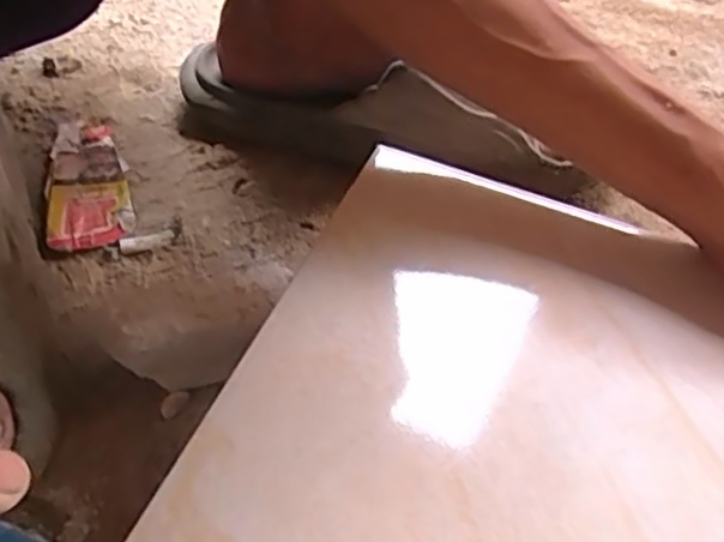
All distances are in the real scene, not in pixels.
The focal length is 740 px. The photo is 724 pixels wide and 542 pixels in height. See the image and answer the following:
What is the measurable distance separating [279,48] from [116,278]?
0.183 m

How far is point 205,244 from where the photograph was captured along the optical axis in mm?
475

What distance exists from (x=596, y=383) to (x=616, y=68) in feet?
0.470

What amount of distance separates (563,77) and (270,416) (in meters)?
0.202

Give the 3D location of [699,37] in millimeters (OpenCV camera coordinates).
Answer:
(295, -204, 651)

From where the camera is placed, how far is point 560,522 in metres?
0.287

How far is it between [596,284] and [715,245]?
57mm

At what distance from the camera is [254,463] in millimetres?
294

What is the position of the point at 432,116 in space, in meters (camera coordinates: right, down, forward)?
(0.045, -0.099, 0.479)

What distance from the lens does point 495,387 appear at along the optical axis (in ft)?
1.062

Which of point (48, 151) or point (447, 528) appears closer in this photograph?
point (447, 528)

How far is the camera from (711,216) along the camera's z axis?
1.122ft

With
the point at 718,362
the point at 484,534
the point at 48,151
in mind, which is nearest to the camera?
the point at 484,534

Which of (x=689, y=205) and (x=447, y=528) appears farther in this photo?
(x=689, y=205)

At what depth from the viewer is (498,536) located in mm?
282

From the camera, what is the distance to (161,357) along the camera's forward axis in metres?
0.381

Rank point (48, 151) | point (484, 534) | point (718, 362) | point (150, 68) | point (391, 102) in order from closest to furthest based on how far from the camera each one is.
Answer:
1. point (484, 534)
2. point (718, 362)
3. point (391, 102)
4. point (48, 151)
5. point (150, 68)

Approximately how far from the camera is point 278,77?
1.647 ft

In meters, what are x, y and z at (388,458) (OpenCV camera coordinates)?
(0.011, 0.076, 0.301)

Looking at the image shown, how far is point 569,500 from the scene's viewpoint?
0.961 feet

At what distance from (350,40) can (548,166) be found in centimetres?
15.1

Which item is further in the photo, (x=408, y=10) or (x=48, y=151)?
(x=48, y=151)

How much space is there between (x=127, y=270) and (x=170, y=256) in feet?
0.090
